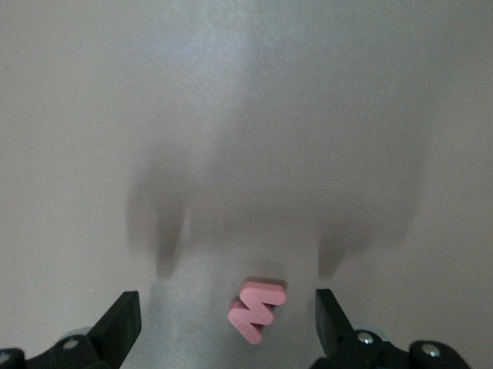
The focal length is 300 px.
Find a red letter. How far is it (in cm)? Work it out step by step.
Location: (259, 310)
Endpoints: (239, 331), (270, 283)
Size in pixels = sqrt((270 - 239)^2 + (331 - 283)^2) = 57 px
Physical size ≈ 3.4 cm
Depth = focal length * physical size / size in pixels = 300 * 3.4 / 57 = 17.9 cm
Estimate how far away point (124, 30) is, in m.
0.157
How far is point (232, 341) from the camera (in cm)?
18.1
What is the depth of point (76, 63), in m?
0.159
